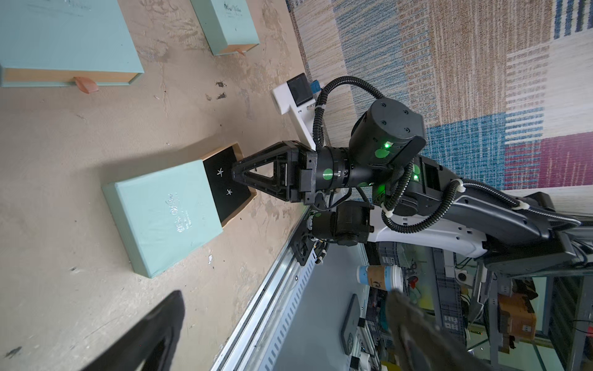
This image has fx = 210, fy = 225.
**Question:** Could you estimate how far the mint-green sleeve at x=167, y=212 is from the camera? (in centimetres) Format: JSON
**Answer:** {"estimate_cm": 20.8}

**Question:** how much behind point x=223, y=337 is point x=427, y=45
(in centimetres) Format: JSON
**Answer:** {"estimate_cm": 20.1}

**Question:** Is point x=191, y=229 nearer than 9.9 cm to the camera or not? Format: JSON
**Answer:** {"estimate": false}

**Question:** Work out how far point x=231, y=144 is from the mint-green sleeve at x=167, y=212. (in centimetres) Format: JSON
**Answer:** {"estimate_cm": 14.2}

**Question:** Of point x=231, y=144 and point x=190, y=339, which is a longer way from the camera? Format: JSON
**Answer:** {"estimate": "point x=231, y=144"}

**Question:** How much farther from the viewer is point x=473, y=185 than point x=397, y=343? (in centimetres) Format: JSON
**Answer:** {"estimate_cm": 21.0}

